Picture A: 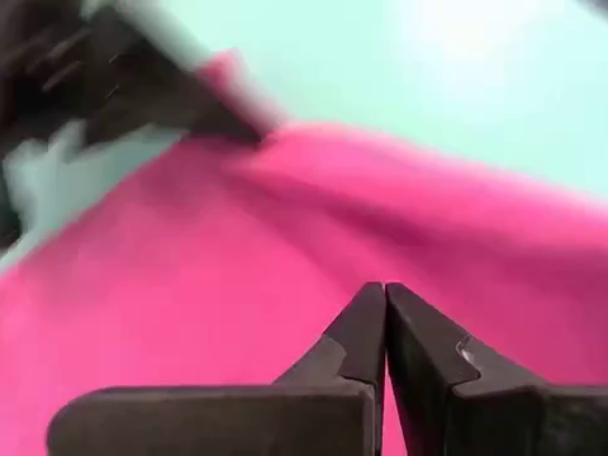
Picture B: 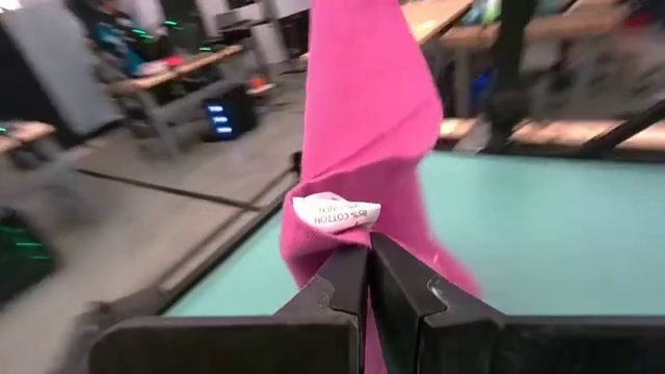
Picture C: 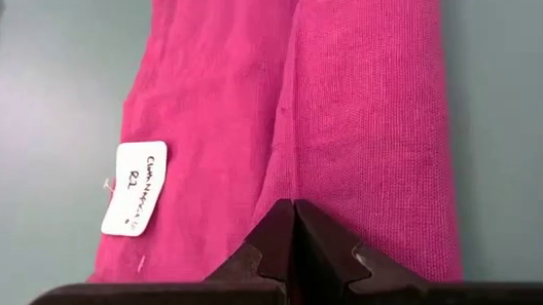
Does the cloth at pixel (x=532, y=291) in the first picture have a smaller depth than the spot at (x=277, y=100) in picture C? No.
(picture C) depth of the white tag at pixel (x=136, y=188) ~16.4 cm.
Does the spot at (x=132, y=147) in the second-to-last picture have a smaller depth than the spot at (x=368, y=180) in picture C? No.
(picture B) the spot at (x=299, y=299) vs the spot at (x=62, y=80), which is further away The spot at (x=62, y=80).
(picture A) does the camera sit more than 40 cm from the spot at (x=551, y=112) No.
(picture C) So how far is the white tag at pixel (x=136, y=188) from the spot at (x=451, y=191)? ~13.8 cm.
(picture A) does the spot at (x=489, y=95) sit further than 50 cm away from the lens No.
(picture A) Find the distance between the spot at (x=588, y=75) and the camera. ~20.5 cm.
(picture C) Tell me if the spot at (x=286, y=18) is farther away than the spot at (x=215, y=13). No.
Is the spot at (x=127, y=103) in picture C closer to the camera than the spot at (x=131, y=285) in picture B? Yes.
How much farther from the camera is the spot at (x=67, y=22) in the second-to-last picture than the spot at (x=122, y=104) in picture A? 290.6 cm.
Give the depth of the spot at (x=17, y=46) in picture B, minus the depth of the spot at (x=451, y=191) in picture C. 275.1 cm.
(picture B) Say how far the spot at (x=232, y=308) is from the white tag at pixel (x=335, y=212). ~50.2 cm.
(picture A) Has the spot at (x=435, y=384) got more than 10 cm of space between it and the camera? No.
